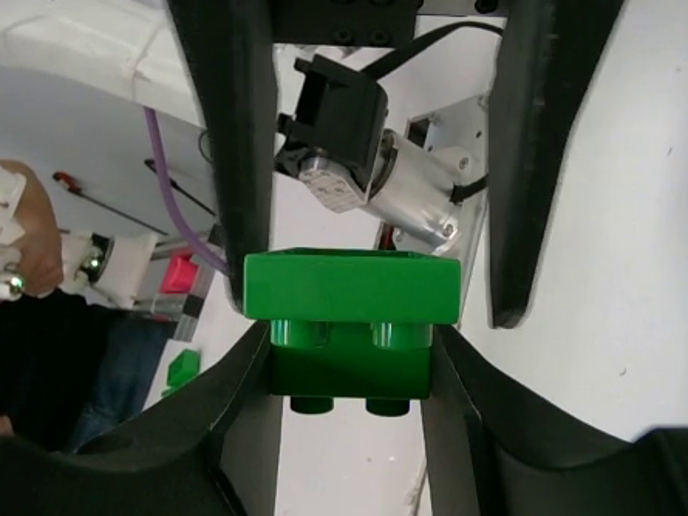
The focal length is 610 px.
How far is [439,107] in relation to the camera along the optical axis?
0.560 metres

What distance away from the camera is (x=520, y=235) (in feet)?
0.401

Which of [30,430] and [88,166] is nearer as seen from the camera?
[30,430]

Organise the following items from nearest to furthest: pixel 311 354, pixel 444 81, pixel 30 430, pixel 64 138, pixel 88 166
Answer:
pixel 311 354
pixel 444 81
pixel 30 430
pixel 64 138
pixel 88 166

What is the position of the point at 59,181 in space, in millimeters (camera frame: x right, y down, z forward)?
(-1029, -278, 2217)

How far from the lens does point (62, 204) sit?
88.78 inches

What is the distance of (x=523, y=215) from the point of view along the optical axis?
120 mm

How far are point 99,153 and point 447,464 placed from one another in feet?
6.608

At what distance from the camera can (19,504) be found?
0.038 m

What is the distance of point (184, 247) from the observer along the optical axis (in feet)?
3.190

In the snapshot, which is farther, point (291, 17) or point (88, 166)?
point (88, 166)

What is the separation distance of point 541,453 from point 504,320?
0.215 ft

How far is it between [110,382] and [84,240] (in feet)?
0.845

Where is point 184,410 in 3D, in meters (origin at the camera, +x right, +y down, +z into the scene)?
(-0.023, 0.022, 0.089)

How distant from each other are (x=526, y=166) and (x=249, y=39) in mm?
59

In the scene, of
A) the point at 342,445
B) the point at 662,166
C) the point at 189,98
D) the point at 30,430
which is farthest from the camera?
the point at 30,430

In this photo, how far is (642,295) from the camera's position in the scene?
0.336 m

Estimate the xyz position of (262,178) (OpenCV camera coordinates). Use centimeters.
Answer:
(-1.8, -1.7, 13.1)

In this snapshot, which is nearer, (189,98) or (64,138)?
(189,98)

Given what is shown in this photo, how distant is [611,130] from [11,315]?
1.049 m

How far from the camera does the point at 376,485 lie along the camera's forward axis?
1.470 feet

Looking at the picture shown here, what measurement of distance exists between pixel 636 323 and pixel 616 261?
0.042 m

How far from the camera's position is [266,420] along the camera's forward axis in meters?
0.113
